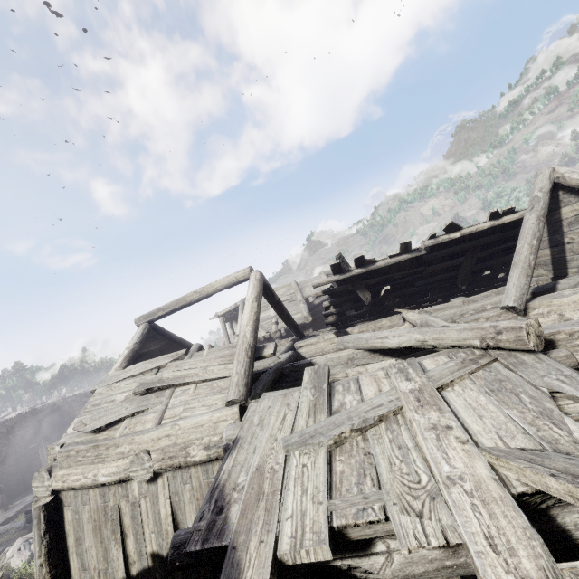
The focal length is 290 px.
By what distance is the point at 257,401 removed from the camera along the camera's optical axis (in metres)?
5.36

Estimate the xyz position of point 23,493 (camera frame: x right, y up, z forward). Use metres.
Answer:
(-25.93, -19.85, 28.17)

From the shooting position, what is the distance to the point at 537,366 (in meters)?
3.73

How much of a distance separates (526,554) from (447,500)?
53 cm

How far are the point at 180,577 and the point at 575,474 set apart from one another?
22.1 ft

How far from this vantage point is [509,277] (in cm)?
708

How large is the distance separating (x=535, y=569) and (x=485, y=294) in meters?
10.4

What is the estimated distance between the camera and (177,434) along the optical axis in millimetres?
5641

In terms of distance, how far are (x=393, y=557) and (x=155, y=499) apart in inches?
196

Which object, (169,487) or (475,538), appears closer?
(475,538)

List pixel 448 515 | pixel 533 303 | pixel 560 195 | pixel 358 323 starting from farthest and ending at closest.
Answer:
1. pixel 358 323
2. pixel 560 195
3. pixel 533 303
4. pixel 448 515

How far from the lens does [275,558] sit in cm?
253

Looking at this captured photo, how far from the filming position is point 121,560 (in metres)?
5.64

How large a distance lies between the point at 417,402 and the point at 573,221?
27.6 ft

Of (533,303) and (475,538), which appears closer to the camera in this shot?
(475,538)

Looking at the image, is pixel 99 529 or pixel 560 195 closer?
pixel 99 529

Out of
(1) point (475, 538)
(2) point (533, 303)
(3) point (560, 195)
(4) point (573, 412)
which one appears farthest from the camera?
(3) point (560, 195)

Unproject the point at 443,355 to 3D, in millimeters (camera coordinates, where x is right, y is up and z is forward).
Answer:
(2562, -1104, 4809)

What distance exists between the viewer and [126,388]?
7.49 meters

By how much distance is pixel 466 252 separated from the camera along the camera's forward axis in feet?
33.8

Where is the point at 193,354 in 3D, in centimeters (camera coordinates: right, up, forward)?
(-261, -175, 785)

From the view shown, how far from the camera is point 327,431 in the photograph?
369 centimetres

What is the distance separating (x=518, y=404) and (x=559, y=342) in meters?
2.11
